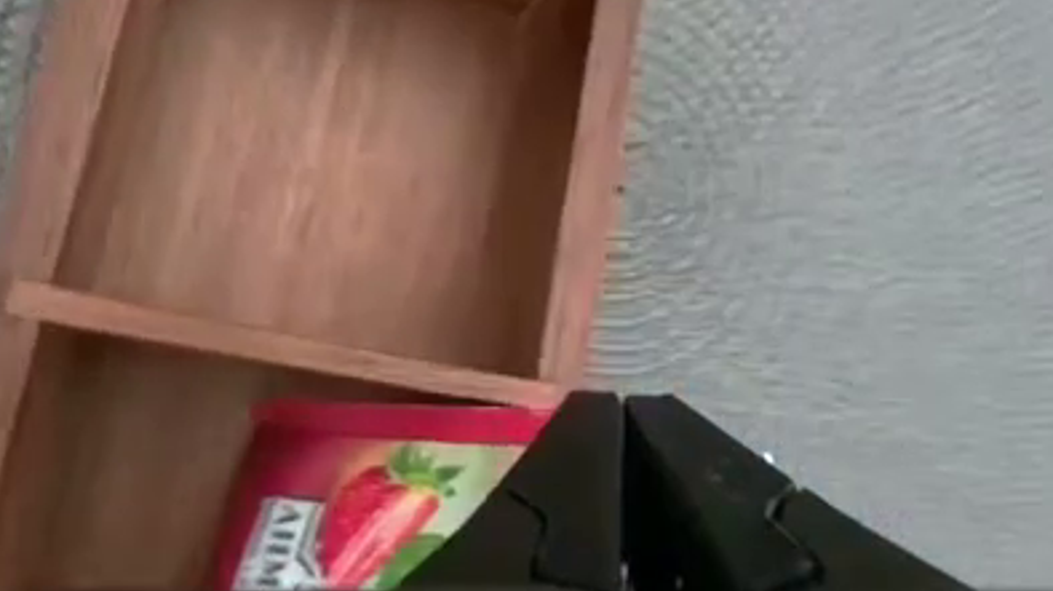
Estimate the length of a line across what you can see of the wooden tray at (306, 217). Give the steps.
Real size ~ 7.6 cm
Edges: (13, 186), (585, 345)
Size in pixels = sqrt((585 - 13)**2 + (345 - 186)**2) = 594 px
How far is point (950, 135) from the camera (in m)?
0.227
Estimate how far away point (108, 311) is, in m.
0.103
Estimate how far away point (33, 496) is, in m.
0.117
